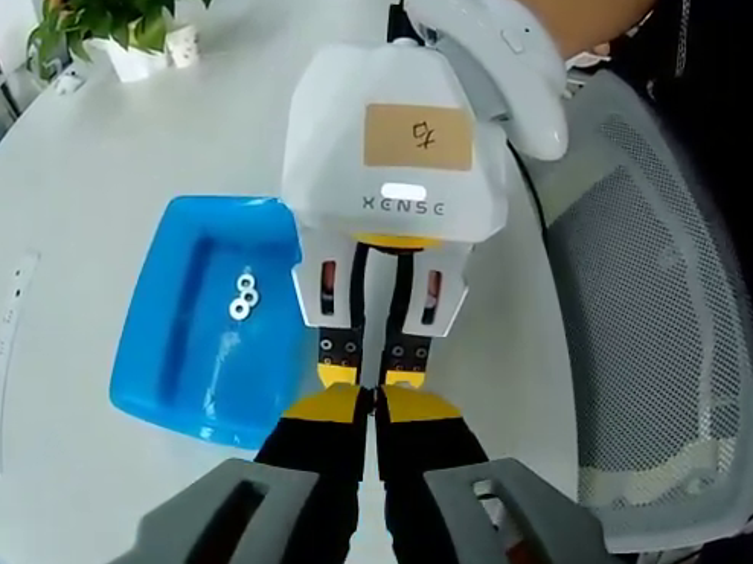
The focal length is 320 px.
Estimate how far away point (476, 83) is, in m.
0.072
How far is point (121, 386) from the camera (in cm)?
14.5
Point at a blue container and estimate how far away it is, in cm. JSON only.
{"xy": [198, 372], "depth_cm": 19.8}
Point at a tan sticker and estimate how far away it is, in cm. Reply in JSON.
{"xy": [412, 136], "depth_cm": 7.1}
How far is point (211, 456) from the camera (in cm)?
16.7
